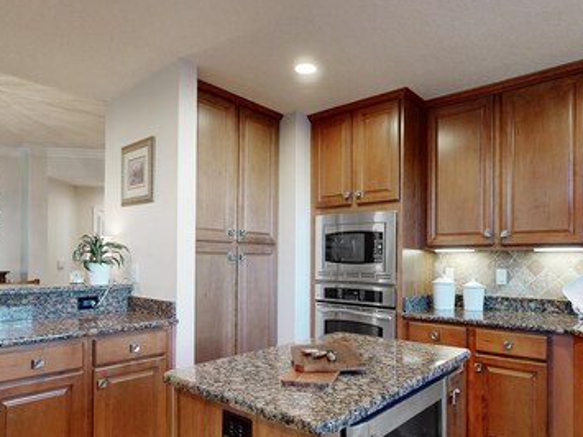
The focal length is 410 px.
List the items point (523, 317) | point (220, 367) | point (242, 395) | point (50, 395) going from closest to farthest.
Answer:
point (242, 395) → point (220, 367) → point (50, 395) → point (523, 317)

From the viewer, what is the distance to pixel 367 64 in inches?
103

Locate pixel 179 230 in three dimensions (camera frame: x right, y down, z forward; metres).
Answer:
(-0.67, 0.09, 2.62)

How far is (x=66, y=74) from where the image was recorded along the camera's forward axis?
9.61 ft

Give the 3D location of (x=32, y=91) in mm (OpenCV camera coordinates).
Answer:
(-2225, -1081, 3967)

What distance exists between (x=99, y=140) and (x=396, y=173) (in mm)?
4117

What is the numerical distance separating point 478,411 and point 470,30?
2.20m

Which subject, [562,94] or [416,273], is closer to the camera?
[562,94]

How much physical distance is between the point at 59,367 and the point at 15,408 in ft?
0.78

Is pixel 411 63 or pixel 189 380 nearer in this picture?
pixel 189 380

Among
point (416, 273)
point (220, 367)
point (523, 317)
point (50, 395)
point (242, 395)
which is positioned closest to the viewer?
point (242, 395)

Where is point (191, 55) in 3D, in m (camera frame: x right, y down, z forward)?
(-0.57, -0.95, 2.61)

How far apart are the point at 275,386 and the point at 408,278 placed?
192cm

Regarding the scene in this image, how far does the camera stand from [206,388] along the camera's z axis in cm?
116

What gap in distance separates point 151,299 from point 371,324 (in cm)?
151

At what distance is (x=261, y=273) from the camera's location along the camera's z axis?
10.8 ft

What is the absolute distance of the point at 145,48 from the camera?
2.56 m

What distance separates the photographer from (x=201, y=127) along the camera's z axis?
2.98 m

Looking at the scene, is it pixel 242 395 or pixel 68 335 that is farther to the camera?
pixel 68 335

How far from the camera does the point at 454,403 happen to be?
1.45m

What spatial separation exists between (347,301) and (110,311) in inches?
64.9

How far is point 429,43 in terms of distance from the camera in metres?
2.32

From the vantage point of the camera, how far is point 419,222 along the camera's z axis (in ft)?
9.89
